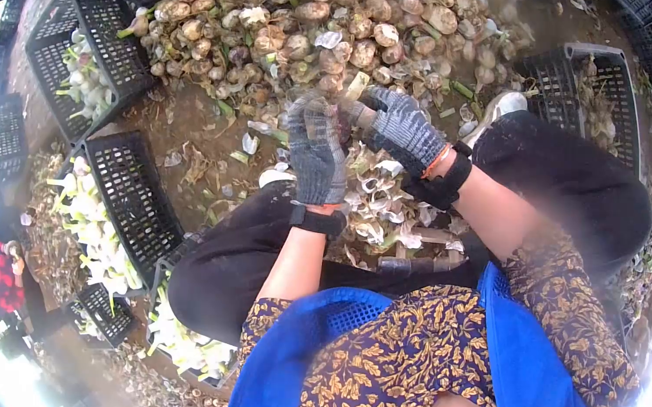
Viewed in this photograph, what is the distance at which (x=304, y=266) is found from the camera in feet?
0.97

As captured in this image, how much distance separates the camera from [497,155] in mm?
444

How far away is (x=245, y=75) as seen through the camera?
0.53 meters

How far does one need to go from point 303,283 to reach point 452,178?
20.4 centimetres

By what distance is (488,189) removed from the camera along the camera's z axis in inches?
9.84

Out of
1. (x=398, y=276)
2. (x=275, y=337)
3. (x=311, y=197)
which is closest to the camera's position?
(x=275, y=337)

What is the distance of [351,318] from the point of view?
321 millimetres

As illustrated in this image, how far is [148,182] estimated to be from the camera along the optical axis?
69.5cm

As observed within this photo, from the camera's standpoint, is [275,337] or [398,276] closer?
[275,337]

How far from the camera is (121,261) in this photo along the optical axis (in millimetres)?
518

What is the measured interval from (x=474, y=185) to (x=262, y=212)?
36.8 cm

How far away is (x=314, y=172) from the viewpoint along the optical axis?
0.28 meters

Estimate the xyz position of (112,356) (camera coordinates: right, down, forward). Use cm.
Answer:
(-139.8, 100.8, 112.5)

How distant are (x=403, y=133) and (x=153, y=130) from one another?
29.38 inches

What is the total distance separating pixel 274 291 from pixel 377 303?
0.426ft

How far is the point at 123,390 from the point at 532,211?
7.470 ft

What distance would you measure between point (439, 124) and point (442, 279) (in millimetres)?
350

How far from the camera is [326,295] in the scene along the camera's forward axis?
30.6cm

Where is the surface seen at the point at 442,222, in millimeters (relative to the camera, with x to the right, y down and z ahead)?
(296, 48, 641)

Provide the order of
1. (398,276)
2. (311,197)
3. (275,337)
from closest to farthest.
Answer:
(275,337)
(311,197)
(398,276)

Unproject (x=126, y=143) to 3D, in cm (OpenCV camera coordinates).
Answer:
(-66.5, -20.7, 70.4)
